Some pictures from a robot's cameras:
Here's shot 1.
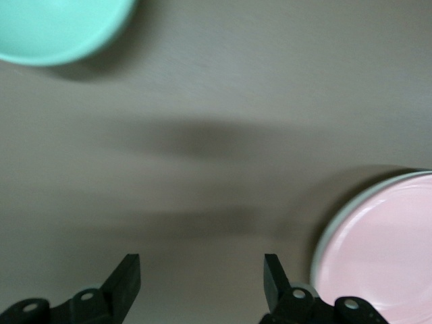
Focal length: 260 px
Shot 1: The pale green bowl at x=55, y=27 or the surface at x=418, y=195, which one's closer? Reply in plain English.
I'd say the pale green bowl at x=55, y=27.

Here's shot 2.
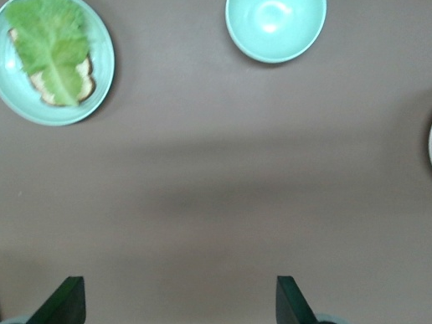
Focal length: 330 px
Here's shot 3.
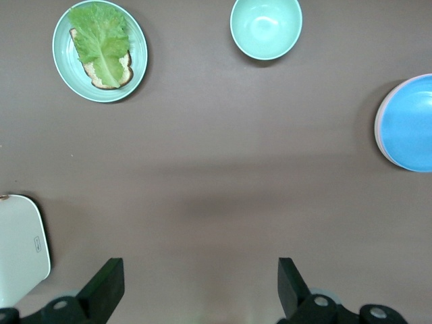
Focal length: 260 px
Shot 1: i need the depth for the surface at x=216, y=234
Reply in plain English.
That's 0.260 m.

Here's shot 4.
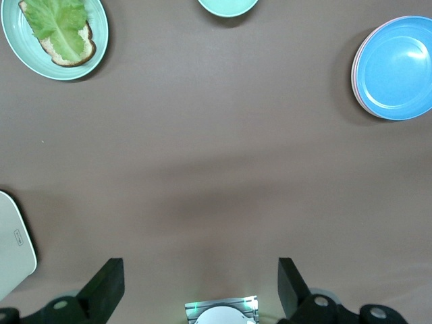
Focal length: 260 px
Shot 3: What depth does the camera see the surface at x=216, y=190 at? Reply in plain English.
0.616 m, roughly.

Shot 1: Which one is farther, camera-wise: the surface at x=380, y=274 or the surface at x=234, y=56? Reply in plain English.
My answer is the surface at x=380, y=274.

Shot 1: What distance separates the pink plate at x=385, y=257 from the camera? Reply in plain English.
It's roughly 0.270 m from the lens.

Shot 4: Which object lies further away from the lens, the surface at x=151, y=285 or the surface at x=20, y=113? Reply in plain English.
The surface at x=151, y=285 lies farther out.

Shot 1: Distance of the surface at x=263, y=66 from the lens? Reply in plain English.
0.223 m from the camera.

